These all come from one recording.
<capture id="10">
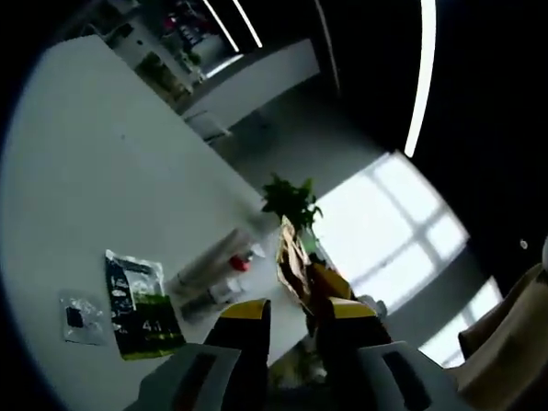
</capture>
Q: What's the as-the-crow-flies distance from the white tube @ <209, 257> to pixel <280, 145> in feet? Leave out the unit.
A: 9.5
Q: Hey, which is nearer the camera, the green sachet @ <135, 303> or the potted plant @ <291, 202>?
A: green sachet
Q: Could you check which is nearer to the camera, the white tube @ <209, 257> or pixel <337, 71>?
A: white tube @ <209, 257>
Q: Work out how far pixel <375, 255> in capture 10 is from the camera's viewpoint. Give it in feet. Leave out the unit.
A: 6.7
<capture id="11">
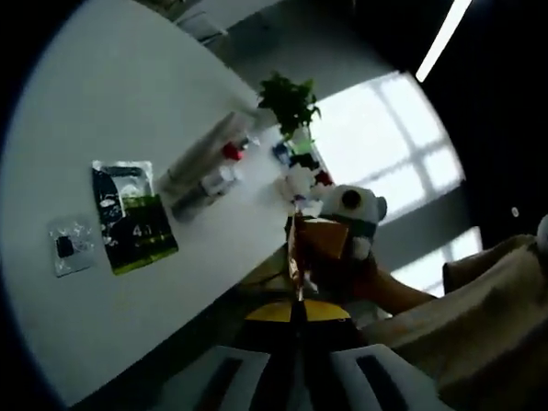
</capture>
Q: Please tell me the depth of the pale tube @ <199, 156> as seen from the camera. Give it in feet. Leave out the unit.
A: 0.9
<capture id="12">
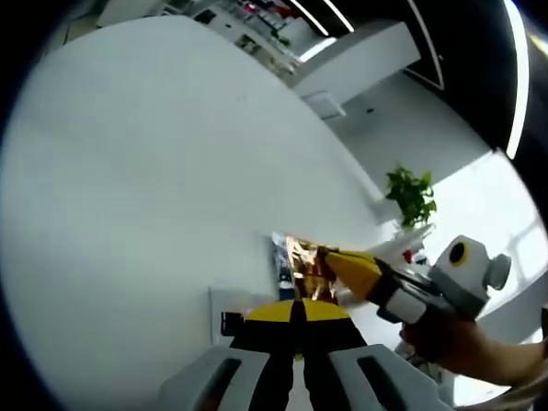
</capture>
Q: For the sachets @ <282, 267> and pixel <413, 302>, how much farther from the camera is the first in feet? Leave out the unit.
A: 0.4
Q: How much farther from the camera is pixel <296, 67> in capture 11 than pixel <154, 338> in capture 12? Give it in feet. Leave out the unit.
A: 7.0
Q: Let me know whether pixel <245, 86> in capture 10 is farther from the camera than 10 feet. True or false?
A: False.
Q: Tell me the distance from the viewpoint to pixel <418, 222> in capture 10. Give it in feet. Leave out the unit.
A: 6.5
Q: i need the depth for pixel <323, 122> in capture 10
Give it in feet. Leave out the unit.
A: 9.6
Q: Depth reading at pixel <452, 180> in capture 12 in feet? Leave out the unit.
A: 5.4
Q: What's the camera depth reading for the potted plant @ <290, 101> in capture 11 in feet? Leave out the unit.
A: 2.9
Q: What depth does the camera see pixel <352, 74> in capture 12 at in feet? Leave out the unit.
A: 6.8
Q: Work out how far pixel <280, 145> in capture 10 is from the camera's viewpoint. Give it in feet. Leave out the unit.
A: 9.8
